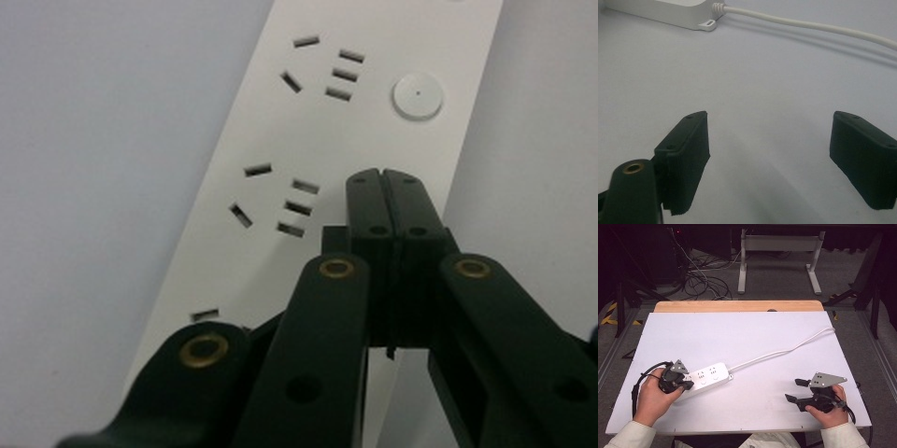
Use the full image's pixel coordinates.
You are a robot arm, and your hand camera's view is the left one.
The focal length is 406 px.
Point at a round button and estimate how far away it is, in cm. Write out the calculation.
Pixel: (417, 94)
Edges: (393, 97), (443, 97)
Size in pixels = 443 - 393 = 50 px
True size ≈ 1.5 cm
Depth = focal length * true size / size in pixels = 406 * 1.5 / 50 = 12.2 cm
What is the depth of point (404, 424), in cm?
12.8
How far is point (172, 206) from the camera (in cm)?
14.2
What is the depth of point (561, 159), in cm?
14.6
